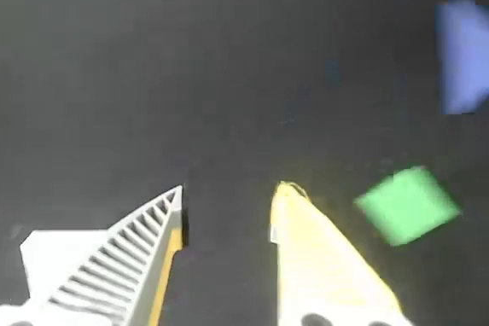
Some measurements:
[request] will need to grip the green square @ column 405, row 204, how wide is it
Report lengths in inches. Round it. Tell me briefly.
[reply] About 2 inches.
[request] What depth does the camera see the green square @ column 405, row 204 at, in inches? Round it. Tell me briefly.
[reply] 9 inches.
